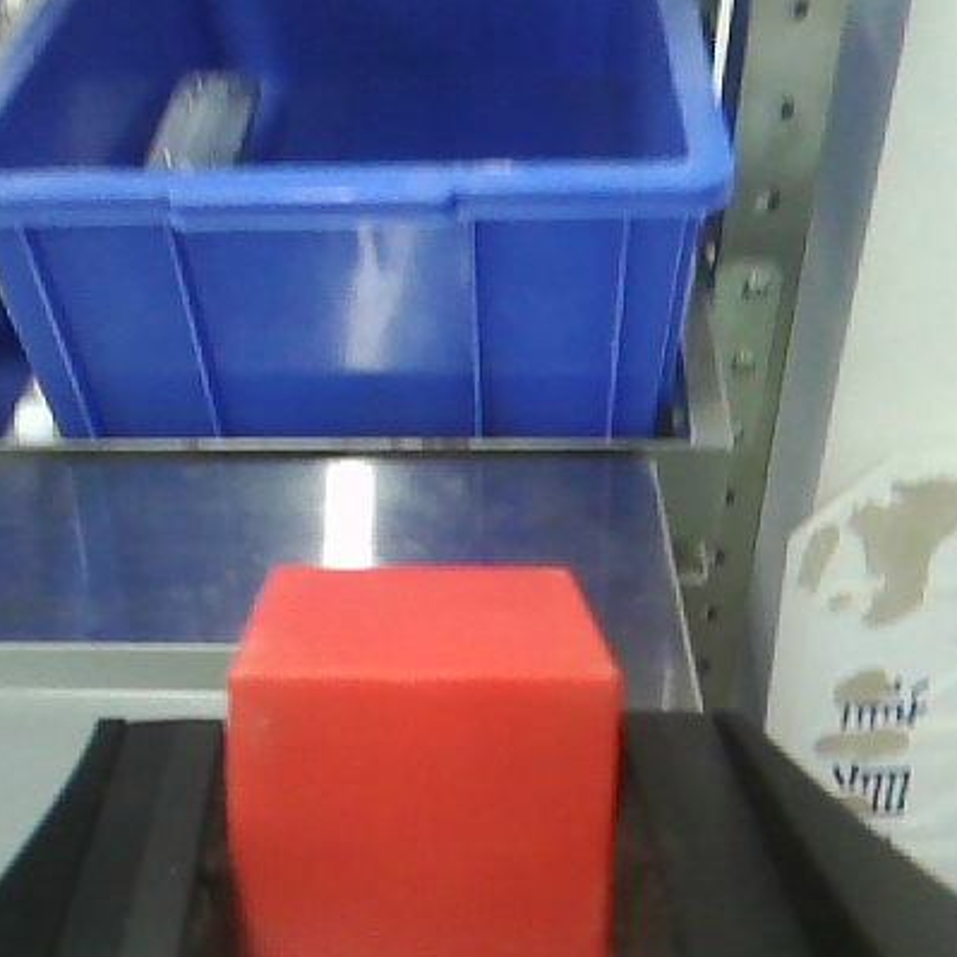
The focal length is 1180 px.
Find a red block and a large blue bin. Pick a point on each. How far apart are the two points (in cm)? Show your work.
Red block: at (425, 725), depth ≈ 10.0 cm
Large blue bin: at (442, 245), depth ≈ 51.9 cm
Offset in the image plane ≈ 12.2 cm
Depth offset = 51.9 − 10.0 = 41.9 cm
Straight-line distance = √(offset in the image plane² + depth offset²) = √(12.2² + 41.9²) = 43.6 cm
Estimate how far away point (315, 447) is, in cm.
59.2
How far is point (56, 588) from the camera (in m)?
0.514
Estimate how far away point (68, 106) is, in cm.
64.3
